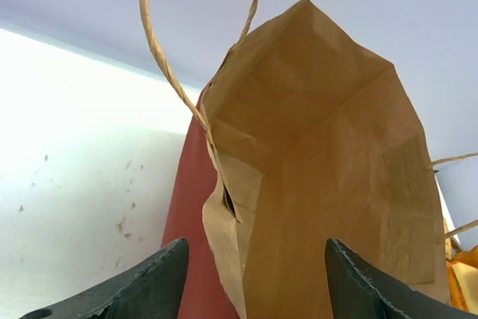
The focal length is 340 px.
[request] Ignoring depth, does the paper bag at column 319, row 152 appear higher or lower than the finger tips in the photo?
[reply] Higher
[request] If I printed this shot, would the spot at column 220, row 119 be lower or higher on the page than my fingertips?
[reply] Higher
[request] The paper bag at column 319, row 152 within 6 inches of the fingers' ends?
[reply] No
